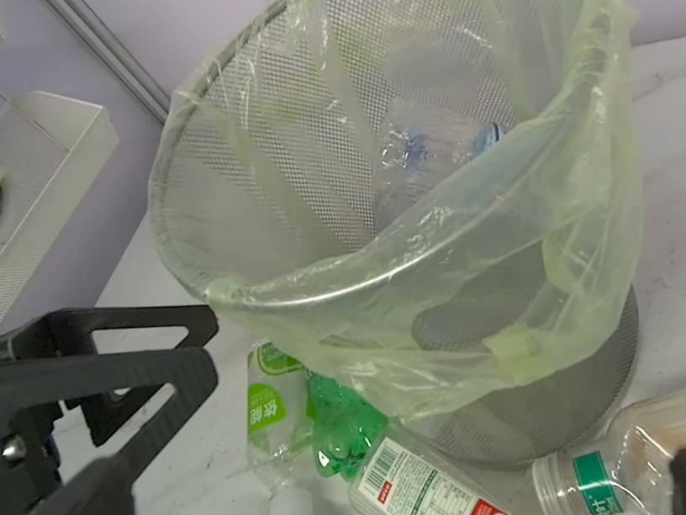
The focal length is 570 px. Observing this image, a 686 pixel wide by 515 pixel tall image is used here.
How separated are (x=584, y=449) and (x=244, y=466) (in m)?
0.310

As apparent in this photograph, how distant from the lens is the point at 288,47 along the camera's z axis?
38.9 cm

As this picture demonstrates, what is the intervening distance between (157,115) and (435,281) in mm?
834

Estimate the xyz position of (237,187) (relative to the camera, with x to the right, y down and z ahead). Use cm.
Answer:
(-7.0, -4.6, 38.7)

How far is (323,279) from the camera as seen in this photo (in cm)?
22.0

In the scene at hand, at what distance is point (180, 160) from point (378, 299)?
19.0cm

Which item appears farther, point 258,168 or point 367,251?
point 258,168

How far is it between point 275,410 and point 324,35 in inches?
11.37

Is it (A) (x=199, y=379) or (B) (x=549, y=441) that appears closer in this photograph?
(A) (x=199, y=379)

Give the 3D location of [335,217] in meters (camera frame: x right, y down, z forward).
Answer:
(-0.005, -0.033, 0.470)

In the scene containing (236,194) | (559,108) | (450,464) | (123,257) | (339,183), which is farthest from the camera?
(123,257)

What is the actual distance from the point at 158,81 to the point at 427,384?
0.797m

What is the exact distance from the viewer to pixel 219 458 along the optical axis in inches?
22.91

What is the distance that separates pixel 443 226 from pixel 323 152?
0.248m

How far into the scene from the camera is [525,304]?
0.252 metres

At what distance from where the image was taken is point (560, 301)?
25.2 cm

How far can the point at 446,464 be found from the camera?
406mm

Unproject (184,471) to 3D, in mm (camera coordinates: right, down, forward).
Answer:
(-148, 184, 597)

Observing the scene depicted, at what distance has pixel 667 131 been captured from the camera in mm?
500

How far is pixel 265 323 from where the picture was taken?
0.244m

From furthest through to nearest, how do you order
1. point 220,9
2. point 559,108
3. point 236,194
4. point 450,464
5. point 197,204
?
point 220,9, point 450,464, point 236,194, point 197,204, point 559,108

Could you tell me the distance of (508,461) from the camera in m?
0.412

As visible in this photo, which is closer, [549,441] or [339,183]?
[549,441]
